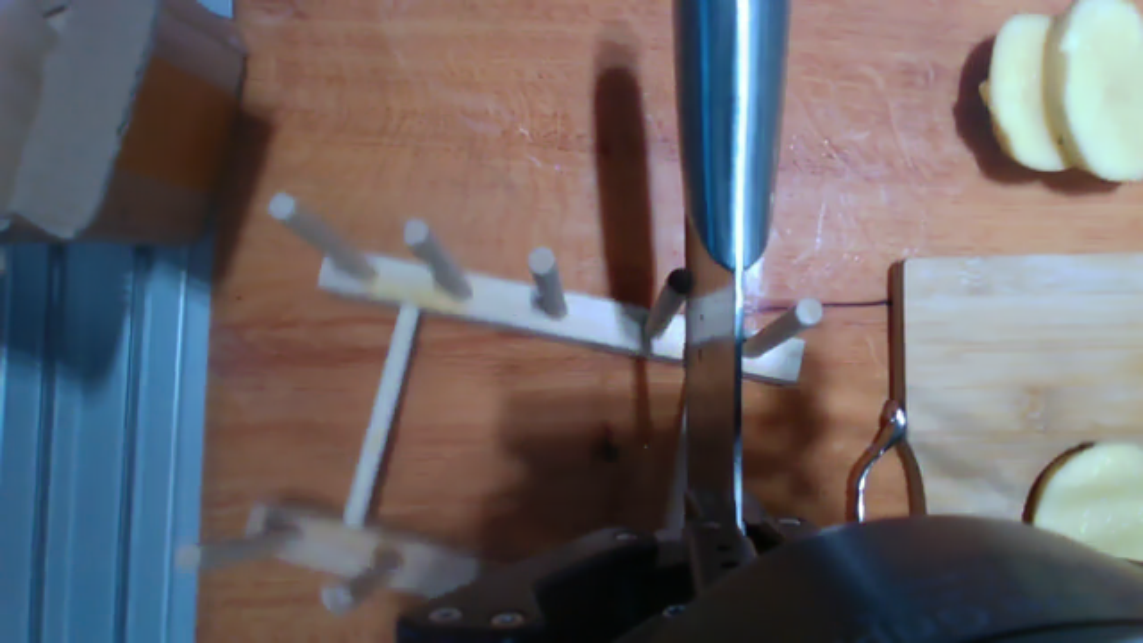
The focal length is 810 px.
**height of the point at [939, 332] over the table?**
~0.017 meters

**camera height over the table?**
~0.366 meters

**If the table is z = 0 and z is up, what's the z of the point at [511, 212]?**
~0.000 meters

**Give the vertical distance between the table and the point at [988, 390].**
~0.017 meters

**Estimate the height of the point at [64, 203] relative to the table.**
~0.130 meters

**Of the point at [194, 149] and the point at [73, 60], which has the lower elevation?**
the point at [194, 149]

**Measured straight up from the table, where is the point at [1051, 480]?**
~0.018 meters

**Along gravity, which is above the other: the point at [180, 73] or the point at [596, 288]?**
the point at [180, 73]

